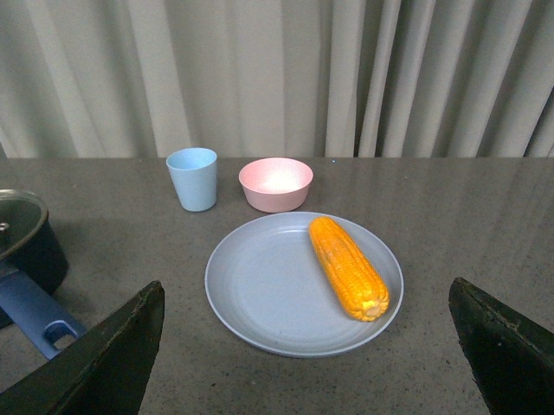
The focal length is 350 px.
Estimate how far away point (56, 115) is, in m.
0.709
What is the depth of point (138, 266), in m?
0.447
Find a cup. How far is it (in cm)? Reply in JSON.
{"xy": [192, 179], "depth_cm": 50.5}
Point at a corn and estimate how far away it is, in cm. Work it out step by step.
Location: (348, 267)
Opposite edges: (328, 279), (365, 257)
Size in pixels = sqrt((365 - 328)^2 + (279 - 257)^2) = 43 px
Physical size ≈ 5.0 cm
Distance from the camera = focal length * physical size / size in pixels = 350 * 5.0 / 43 = 40.7 cm
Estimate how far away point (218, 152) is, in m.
0.748
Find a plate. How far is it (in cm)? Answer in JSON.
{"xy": [260, 286], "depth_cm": 40.7}
